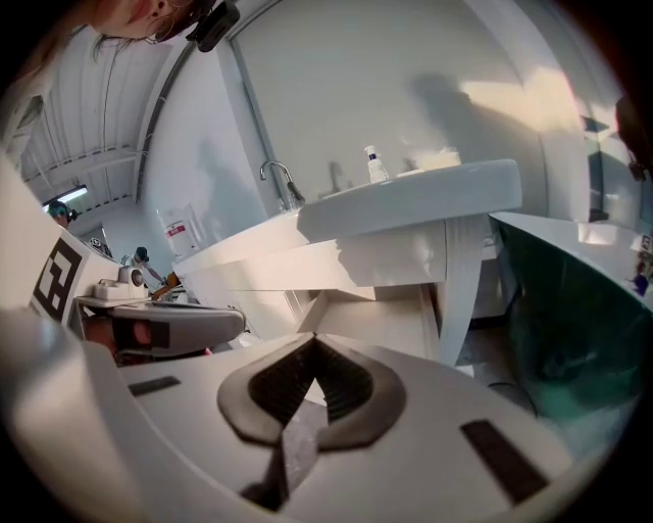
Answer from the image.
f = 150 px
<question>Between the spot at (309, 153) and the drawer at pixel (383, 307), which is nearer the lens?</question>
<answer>That's the drawer at pixel (383, 307).</answer>
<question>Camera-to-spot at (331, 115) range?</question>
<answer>I'd say 59.7 centimeters.</answer>
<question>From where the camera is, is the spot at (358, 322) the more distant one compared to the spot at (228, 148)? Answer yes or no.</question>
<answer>no</answer>
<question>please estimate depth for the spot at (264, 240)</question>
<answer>I'd estimate 22.5 centimeters.</answer>
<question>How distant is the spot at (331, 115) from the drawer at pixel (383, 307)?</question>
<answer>Roughly 86.6 centimeters.</answer>
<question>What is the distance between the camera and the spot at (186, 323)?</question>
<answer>8.2 centimeters or so.</answer>
